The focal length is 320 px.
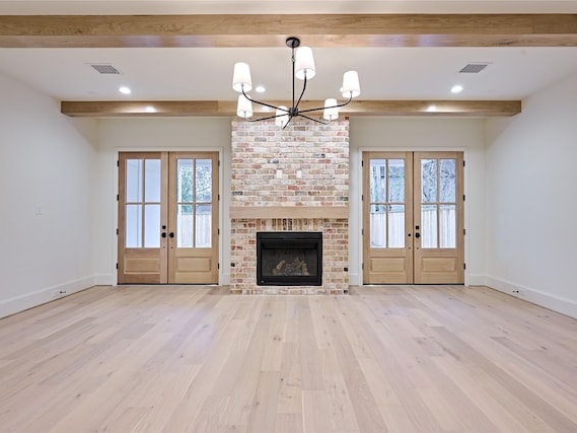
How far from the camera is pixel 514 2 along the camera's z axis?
2556mm

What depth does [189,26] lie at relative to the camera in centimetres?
274

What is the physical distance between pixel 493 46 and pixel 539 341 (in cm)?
278

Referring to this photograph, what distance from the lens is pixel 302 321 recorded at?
3.63m

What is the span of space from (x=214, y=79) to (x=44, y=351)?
3351mm

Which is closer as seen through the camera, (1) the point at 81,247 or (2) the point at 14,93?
(2) the point at 14,93

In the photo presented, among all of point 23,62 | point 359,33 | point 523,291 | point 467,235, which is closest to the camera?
point 359,33

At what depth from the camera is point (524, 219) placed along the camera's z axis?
457cm

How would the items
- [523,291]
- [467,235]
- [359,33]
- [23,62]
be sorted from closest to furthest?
[359,33], [23,62], [523,291], [467,235]

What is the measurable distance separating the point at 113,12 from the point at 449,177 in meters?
5.25

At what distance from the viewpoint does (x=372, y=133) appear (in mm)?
5561

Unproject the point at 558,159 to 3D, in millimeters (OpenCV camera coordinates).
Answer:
(3382, -712, 3998)

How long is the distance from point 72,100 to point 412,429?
5.73 metres

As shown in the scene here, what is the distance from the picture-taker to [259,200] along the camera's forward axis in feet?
16.4

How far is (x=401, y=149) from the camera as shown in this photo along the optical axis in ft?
18.1

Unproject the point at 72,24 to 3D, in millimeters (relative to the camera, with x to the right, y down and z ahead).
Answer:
(-1830, -1625, 2765)

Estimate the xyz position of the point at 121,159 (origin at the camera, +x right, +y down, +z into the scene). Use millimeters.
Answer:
(-2904, -986, 5652)

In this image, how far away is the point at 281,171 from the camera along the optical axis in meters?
4.99

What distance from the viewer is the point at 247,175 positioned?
499cm

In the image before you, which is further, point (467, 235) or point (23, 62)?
point (467, 235)

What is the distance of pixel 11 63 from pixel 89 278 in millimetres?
3309

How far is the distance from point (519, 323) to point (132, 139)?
6166 millimetres

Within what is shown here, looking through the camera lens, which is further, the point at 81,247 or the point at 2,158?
the point at 81,247
